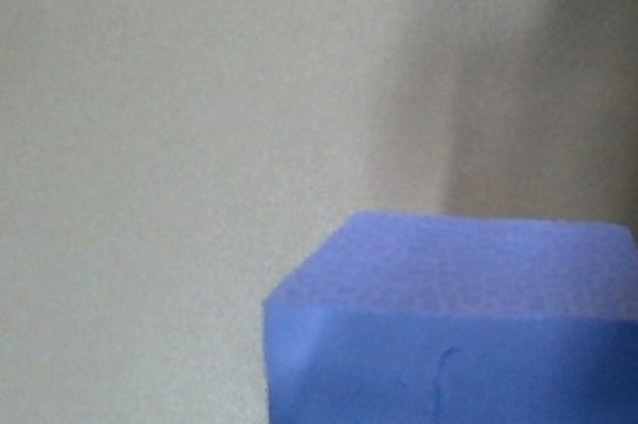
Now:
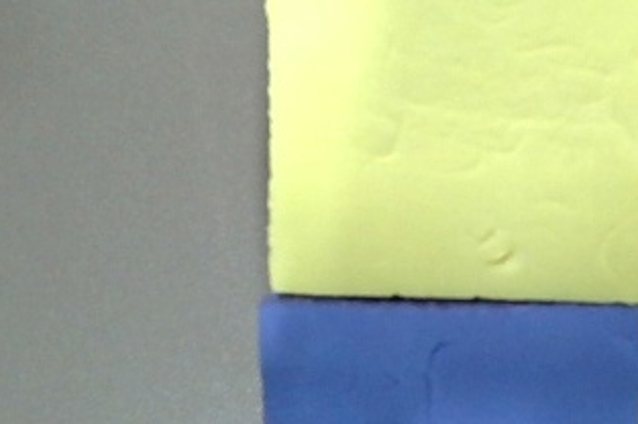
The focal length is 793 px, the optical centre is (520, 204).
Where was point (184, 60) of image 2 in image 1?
out of view
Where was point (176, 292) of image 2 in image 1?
out of view
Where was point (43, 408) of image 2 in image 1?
out of view
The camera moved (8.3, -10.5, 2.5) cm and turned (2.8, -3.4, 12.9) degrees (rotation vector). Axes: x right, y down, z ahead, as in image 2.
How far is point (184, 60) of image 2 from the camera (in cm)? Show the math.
Match in image 1: out of view, so can't triangulate
Depth ≈ 16.7 cm
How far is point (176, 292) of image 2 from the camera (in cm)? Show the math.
Match in image 1: out of view, so can't triangulate
Depth ≈ 17.7 cm
